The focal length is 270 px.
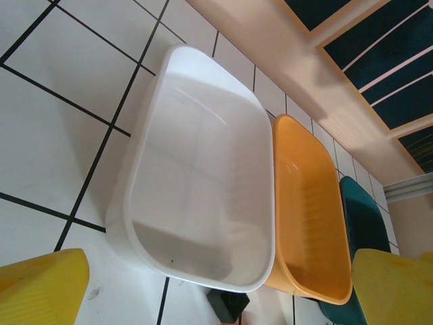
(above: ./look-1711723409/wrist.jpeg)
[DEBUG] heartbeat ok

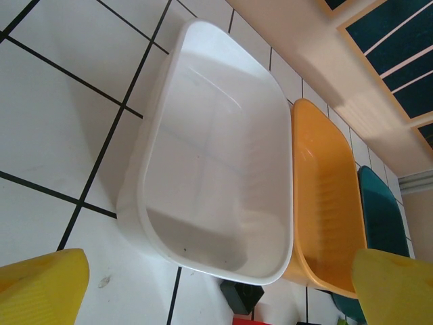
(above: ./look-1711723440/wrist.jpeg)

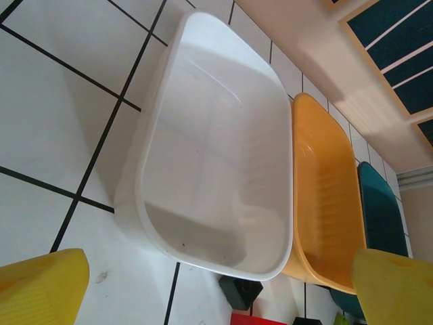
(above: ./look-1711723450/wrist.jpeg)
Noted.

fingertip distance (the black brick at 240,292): 17.3 centimeters
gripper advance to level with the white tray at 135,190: 6.8 centimeters
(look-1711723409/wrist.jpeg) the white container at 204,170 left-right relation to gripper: left
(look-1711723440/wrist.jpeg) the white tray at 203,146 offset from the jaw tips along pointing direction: 21.0 centimeters
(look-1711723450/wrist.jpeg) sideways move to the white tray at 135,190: 5.0 centimeters left
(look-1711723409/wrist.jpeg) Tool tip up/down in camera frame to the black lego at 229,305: down
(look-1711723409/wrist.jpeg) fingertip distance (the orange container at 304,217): 37.9 centimeters
